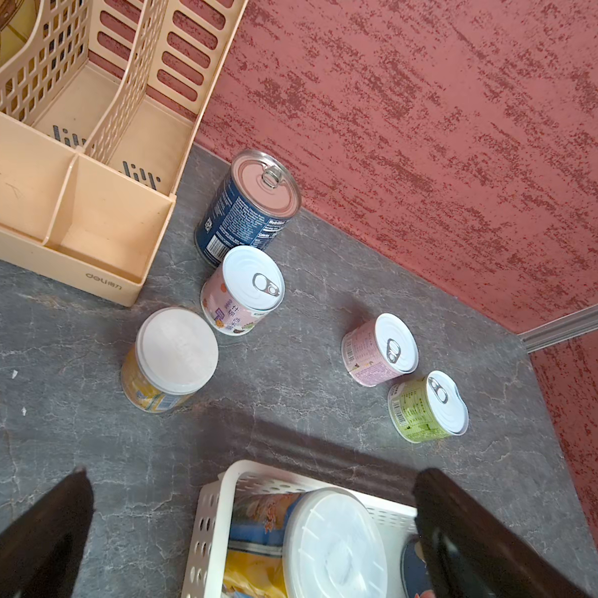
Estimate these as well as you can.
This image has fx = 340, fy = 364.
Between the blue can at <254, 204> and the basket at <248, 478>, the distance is 228mm.
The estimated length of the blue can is 133mm.
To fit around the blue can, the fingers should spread 75mm.
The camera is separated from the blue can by 334mm.
